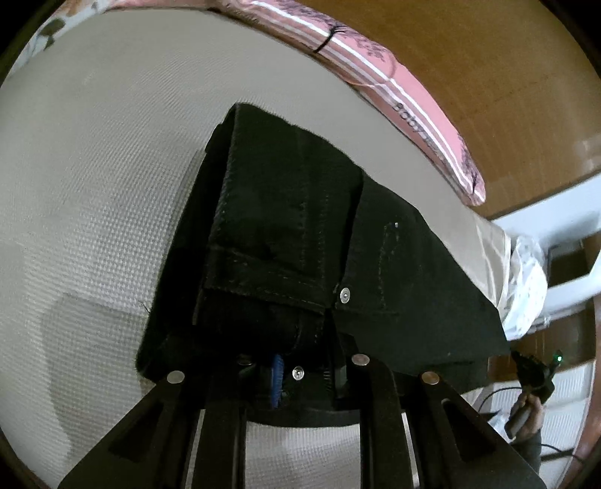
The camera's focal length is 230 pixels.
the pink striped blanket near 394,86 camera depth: 33.4 cm.
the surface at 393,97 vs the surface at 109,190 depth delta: 23.6 cm.
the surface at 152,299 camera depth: 12.2 cm.
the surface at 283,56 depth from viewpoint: 26.9 cm.
